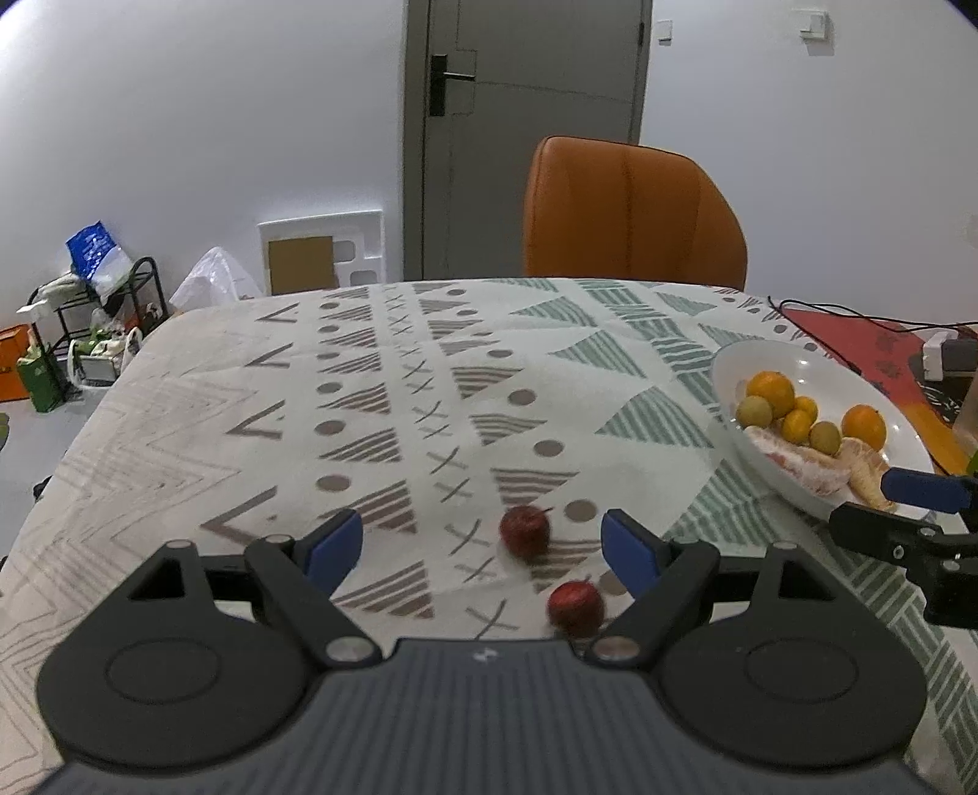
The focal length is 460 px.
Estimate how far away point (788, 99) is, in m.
0.74
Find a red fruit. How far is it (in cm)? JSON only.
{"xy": [525, 529], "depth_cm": 20.2}
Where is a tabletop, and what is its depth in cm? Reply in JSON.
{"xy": [214, 397], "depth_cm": 29.1}
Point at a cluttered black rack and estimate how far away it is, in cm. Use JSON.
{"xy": [116, 306], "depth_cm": 126.9}
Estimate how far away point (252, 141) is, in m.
1.22
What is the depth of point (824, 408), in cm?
30.3
